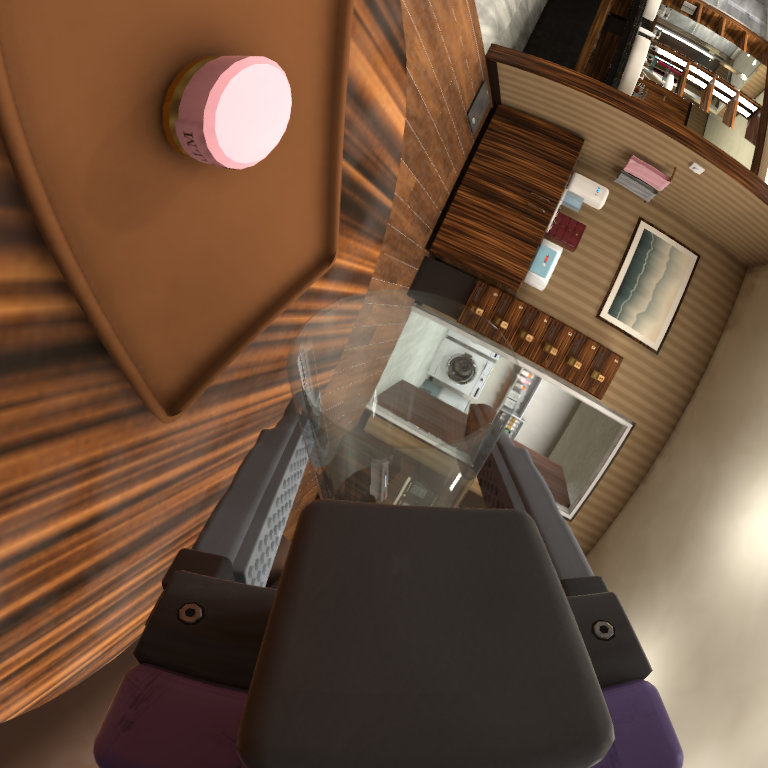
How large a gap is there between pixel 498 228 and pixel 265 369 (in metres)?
2.488

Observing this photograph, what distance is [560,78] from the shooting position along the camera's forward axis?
157.2 centimetres

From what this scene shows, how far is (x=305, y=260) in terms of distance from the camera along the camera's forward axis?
185 mm

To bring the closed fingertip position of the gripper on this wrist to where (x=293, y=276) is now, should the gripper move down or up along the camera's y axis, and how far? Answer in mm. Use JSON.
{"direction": "up", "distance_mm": 65}

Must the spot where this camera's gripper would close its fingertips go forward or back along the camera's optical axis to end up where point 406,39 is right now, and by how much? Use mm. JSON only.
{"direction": "forward", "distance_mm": 875}

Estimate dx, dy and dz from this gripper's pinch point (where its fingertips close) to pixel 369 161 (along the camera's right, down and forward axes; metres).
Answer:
(-0.012, -0.135, 0.024)

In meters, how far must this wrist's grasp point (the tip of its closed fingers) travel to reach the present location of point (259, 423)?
0.107

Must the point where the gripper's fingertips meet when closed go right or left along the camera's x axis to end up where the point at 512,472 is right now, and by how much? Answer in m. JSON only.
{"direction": "right", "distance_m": 0.035}

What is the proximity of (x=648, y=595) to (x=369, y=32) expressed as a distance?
2.788m

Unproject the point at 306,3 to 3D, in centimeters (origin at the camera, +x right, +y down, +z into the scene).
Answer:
(-2.6, -12.7, 8.6)

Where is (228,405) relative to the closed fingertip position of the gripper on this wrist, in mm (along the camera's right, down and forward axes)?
(-85, -2, 25)

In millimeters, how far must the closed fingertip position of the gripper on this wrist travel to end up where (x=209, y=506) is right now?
141

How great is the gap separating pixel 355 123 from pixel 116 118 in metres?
0.125

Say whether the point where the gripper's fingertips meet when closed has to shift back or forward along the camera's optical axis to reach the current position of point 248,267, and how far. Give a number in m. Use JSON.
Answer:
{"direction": "back", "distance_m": 0.020}

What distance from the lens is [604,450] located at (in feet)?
12.706

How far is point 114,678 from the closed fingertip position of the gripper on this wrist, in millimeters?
388

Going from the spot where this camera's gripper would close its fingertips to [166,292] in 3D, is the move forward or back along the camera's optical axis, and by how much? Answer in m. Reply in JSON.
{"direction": "back", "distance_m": 0.054}

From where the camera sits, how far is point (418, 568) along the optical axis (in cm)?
3.9

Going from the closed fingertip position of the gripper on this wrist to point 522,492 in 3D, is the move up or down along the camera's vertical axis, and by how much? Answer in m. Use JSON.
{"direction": "down", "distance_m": 0.018}

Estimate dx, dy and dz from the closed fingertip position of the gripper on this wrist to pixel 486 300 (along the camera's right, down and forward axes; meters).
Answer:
(0.686, -0.576, 2.391)
